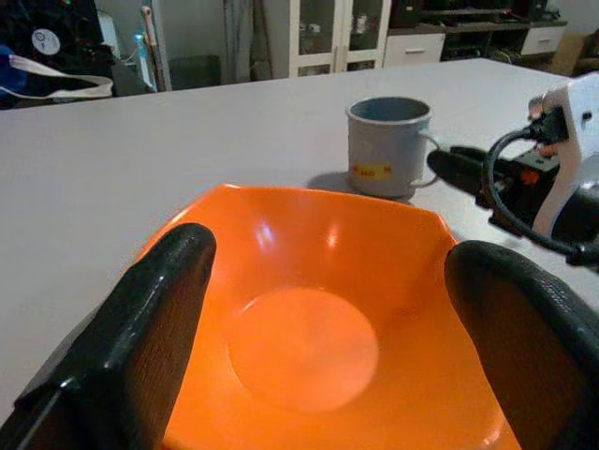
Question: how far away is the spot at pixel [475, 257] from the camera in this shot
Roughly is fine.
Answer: approx. 3 in

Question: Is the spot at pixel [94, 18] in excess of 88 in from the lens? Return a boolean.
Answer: false

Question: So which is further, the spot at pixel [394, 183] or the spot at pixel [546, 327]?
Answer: the spot at pixel [394, 183]

